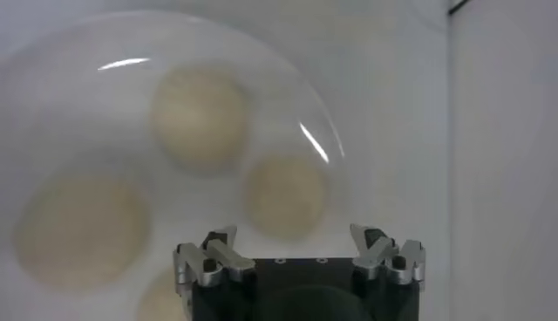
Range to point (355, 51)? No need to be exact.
13 inches
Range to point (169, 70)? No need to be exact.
9 inches
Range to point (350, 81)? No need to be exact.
13 inches
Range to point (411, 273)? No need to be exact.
6 inches
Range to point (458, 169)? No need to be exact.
15 inches
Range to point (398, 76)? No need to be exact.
14 inches
